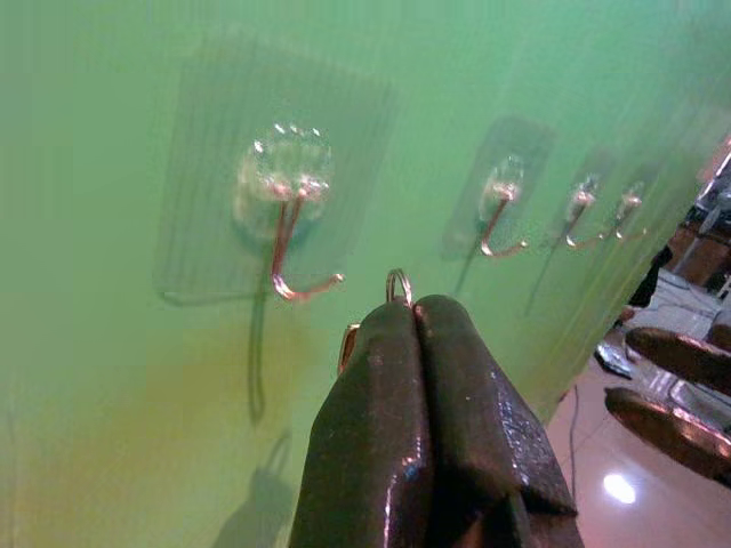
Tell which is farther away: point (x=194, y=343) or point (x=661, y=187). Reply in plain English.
Between point (x=194, y=343) and point (x=661, y=187), the more distant from the lens is point (x=661, y=187).

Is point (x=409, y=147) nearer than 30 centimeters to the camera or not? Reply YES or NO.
YES

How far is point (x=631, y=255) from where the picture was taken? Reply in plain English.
Point (x=631, y=255) appears at a camera distance of 43.3 centimeters.

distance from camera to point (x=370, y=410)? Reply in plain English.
From the look of it, point (x=370, y=410) is 6.2 centimeters from the camera.

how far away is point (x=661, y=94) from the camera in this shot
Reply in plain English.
Point (x=661, y=94) appears at a camera distance of 26.9 centimeters.

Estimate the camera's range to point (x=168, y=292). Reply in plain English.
From where the picture was taken, point (x=168, y=292) is about 11.3 centimeters away.

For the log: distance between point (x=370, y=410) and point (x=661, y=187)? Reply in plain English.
The estimated distance from point (x=661, y=187) to point (x=370, y=410) is 41.0 centimeters.

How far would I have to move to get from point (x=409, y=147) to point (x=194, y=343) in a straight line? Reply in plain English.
The straight-line distance between point (x=409, y=147) and point (x=194, y=343) is 8.6 centimeters.

